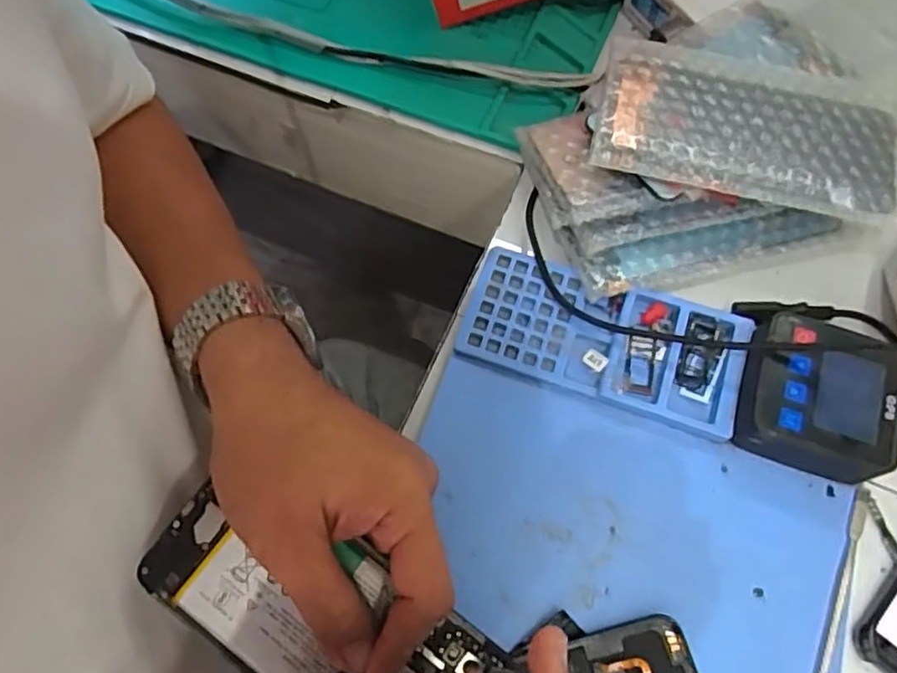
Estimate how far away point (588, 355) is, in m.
0.357
